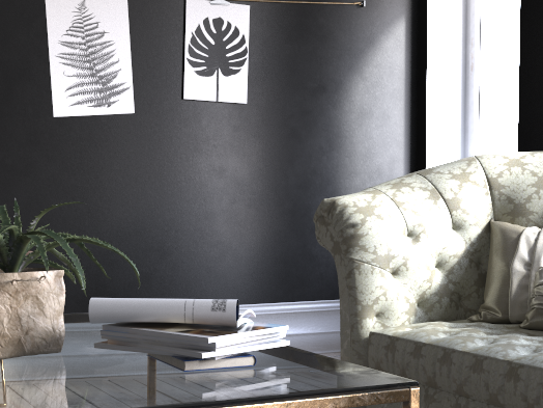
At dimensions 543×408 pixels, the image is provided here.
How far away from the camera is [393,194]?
387cm

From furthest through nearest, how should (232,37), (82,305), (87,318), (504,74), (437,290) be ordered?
(504,74)
(232,37)
(82,305)
(437,290)
(87,318)

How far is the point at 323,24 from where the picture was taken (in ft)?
18.9

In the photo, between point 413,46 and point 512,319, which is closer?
point 512,319

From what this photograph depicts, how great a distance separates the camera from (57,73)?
4982 millimetres

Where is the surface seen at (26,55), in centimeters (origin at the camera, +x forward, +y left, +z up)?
(491, 131, 79)

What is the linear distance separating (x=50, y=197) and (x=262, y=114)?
1.39 metres

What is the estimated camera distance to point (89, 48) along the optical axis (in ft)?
16.6

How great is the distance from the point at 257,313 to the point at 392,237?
6.37ft

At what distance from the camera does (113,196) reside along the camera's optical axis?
512 centimetres

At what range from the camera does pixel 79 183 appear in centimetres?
503

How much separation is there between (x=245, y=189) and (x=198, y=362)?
3.68 m

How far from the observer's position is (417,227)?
3793mm

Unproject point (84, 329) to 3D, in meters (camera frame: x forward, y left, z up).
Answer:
(2.49, 0.52, -0.35)

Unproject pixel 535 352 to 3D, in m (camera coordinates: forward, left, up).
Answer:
(2.97, -0.84, -0.47)

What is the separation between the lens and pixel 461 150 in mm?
6111

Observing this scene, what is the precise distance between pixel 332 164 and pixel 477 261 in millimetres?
2009

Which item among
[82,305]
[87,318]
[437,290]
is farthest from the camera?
[82,305]

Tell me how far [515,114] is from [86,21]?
2.63m

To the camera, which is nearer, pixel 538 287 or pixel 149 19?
pixel 538 287

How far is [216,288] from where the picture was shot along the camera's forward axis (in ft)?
17.7

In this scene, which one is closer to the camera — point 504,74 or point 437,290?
point 437,290

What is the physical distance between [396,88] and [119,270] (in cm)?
215
